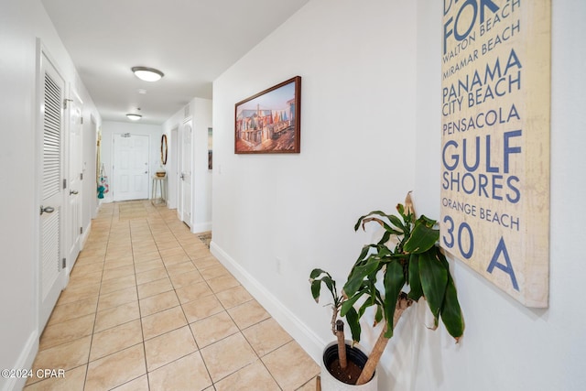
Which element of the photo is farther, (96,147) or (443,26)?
(96,147)

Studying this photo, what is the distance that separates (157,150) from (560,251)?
845cm

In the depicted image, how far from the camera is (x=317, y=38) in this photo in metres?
1.57

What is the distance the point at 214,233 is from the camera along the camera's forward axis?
3291 mm

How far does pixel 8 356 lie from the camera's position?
1.19 meters

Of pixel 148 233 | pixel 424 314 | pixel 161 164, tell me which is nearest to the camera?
pixel 424 314

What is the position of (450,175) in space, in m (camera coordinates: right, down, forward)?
(0.52, -0.07, 0.80)

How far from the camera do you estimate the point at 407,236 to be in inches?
36.4

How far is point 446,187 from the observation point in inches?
32.6

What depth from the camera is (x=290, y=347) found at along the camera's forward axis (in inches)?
66.2

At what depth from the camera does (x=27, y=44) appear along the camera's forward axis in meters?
1.45

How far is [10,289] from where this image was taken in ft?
4.03

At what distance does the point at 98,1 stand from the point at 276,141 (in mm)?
1550

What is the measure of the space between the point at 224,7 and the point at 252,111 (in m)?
0.76

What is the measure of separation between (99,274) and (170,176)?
388cm

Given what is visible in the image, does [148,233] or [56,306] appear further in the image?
[148,233]

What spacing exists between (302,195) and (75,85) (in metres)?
3.19

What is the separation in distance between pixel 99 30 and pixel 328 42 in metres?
2.02

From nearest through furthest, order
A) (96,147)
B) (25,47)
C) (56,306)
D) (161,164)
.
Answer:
(25,47), (56,306), (96,147), (161,164)

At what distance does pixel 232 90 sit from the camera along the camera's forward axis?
108 inches

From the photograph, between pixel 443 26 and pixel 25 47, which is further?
pixel 25 47

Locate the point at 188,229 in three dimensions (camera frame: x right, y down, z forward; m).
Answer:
(-1.92, 0.62, 4.46)

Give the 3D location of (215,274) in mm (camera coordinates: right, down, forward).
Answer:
(-875, 890, 2748)
